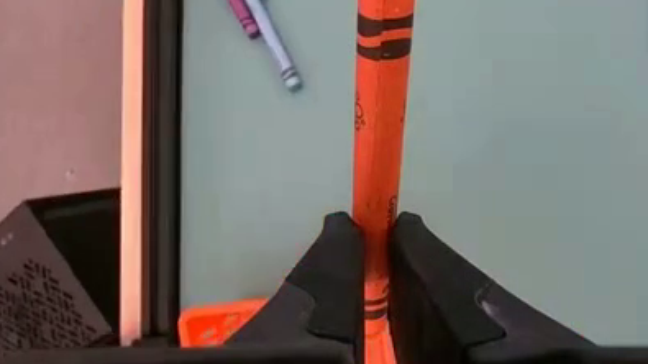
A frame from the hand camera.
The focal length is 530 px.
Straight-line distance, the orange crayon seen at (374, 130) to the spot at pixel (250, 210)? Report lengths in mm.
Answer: 245mm
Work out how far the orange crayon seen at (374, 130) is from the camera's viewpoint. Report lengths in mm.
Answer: 89mm
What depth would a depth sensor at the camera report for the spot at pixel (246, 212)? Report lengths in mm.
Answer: 327mm
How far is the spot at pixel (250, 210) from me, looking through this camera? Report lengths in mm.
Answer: 327mm
